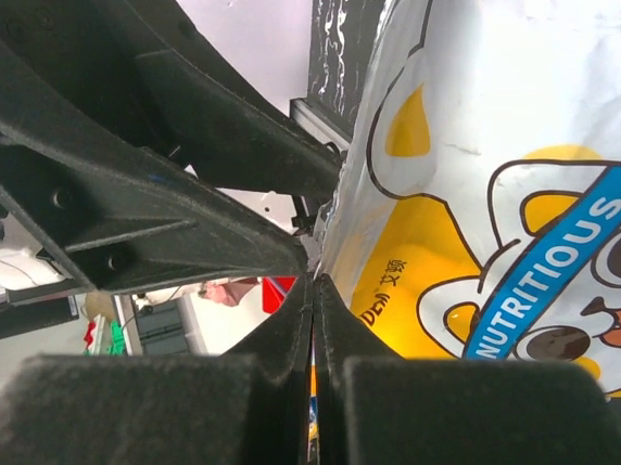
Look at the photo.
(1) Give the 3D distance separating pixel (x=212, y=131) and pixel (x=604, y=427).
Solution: 15.0 cm
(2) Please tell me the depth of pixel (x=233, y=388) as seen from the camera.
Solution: 3.2 cm
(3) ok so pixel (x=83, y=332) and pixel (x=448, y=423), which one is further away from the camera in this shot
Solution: pixel (x=83, y=332)
